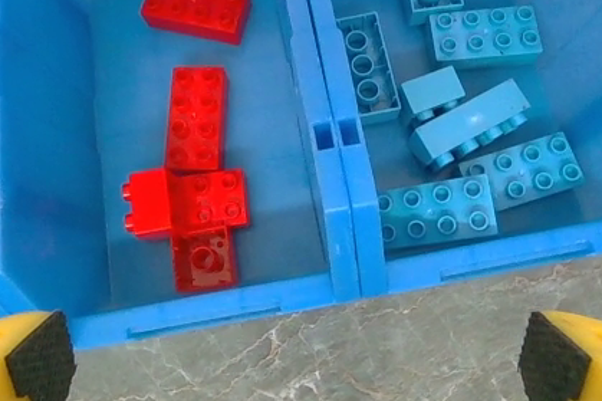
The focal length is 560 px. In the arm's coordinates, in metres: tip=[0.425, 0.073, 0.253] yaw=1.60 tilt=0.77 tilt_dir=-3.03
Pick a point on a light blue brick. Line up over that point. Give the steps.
Light blue brick: at (535, 170)
Going straight down, the gripper lands at: (330, 317)
Error right in the image ≈ 0.117 m
Error up in the image ≈ 0.078 m
Image right, in the arm's axes = (cos(yaw), sin(yaw)) = (cos(1.60), sin(1.60)) = (-0.029, 1.000)
Image up, in the arm's axes = (-sin(yaw), cos(yaw)) = (-1.000, -0.029)
Move = error right × image right + error up × image up = 0.117 × (-0.029, 1.000) + 0.078 × (-1.000, -0.029) = (-0.081, 0.115) m
Goal = tip + move = (0.425, 0.073) + (-0.081, 0.115) = (0.344, 0.188) m
Length of the move = √((-0.081)² + 0.115²) = 0.141 m
Already lined up (within 0.02 m)? 0.141 ≥ 0.02, so no
